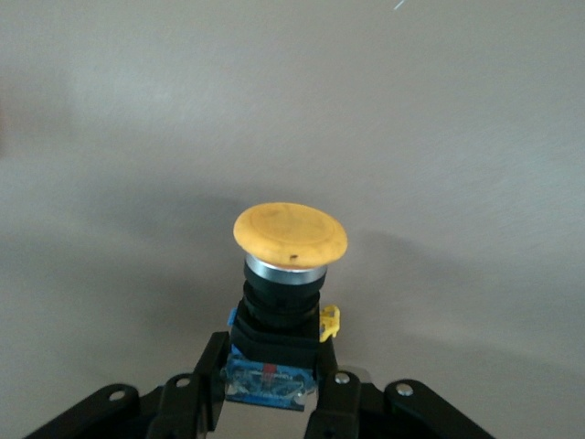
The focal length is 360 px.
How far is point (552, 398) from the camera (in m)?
0.194
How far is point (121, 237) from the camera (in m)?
0.237
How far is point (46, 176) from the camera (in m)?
0.245
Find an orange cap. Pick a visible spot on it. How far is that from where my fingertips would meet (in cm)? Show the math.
Where the fingertips would meet: pixel (271, 349), depth ≈ 16.4 cm
Orange cap: pixel (291, 235), depth ≈ 12.4 cm
Ahead = object depth - fingertip depth = 12.4 - 16.4 = -4.0 cm
Right of the fingertips ≈ 1.0 cm
Down from the fingertips ≈ -5.5 cm
Total distance = √(ahead² + right² + down²) = √((-4.0)² + 1.0² + (-5.5)²) = 6.9 cm
